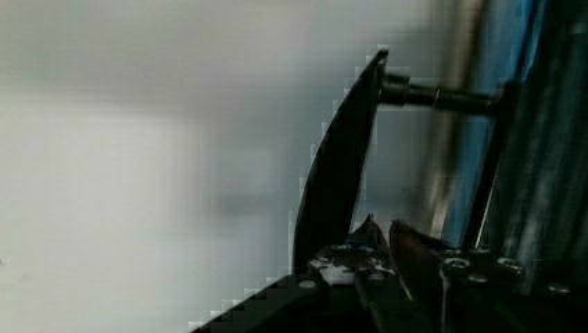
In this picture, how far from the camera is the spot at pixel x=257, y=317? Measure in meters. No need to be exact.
Roughly 0.10 m from the viewpoint.
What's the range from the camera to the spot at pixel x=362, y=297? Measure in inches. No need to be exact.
I'd estimate 4 in.
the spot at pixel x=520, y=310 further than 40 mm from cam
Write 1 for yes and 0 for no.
1
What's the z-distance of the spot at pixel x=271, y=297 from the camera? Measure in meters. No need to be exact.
The camera is 0.11 m from the spot at pixel x=271, y=297.
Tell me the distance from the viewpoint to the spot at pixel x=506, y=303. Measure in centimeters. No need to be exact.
Its depth is about 9 cm.
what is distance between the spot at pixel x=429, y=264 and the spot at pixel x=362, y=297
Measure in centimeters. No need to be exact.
My estimate is 4 cm.
